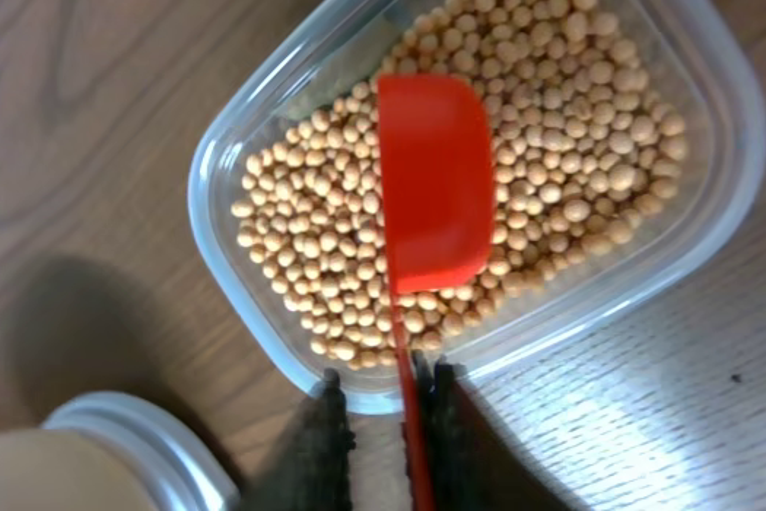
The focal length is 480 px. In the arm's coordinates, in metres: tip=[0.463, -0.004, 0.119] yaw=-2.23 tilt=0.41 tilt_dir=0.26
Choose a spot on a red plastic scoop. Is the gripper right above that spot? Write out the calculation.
Red plastic scoop: pixel (434, 136)
Where the gripper would land: (446, 311)
Gap right in the picture ≈ 0.002 m
Gap up in the picture ≈ 0.057 m
Picture right, in the arm's axes = (cos(yaw), sin(yaw)) = (cos(-2.23), sin(-2.23)) = (-0.612, -0.790)
Picture up, in the arm's axes = (-sin(yaw), cos(yaw)) = (0.790, -0.612)
Move = gap right · picture right + gap up · picture up = 0.002 · (-0.612, -0.790) + 0.057 · (0.790, -0.612) = (0.044, -0.036) m
New position = tip + move = (0.463, -0.004) + (0.044, -0.036) = (0.507, -0.040) m
Distance to move = √(0.044² + (-0.036)²) = 0.057 m
Lined up (within 0.02 m)? 0.057 ≥ 0.02, so no
